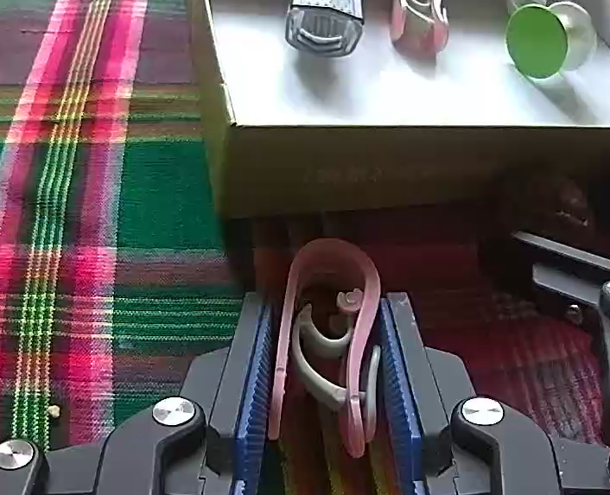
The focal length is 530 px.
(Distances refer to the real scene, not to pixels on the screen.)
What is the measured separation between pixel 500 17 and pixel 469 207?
136 mm

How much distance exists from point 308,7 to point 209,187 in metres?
0.074

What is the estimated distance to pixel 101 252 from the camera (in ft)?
0.432

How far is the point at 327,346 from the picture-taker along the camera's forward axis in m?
0.118

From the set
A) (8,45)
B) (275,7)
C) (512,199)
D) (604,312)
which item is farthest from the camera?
(275,7)

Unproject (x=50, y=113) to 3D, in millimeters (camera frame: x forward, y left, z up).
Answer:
(152, 81, 40)

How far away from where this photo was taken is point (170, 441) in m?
0.076

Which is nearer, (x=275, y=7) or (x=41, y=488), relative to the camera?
(x=41, y=488)

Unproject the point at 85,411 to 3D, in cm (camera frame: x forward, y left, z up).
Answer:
(11.0, 4.9, -3.8)

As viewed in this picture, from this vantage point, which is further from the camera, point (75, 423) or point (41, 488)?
point (75, 423)

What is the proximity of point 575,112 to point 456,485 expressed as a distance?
0.636ft

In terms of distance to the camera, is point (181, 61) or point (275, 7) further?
point (275, 7)

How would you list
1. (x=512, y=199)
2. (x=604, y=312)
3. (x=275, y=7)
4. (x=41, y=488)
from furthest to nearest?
1. (x=275, y=7)
2. (x=512, y=199)
3. (x=604, y=312)
4. (x=41, y=488)

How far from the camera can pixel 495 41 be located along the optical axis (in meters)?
0.226

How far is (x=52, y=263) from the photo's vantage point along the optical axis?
0.416 feet

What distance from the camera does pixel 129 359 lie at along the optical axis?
11.9cm

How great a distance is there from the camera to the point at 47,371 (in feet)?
0.368

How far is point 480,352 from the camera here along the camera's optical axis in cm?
13.8

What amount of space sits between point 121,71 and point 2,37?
54 mm

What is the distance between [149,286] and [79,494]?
68mm

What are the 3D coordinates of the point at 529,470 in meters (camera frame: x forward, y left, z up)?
(0.067, -0.031, -0.033)

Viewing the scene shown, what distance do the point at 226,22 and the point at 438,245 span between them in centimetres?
11.6

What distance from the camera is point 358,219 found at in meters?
0.155
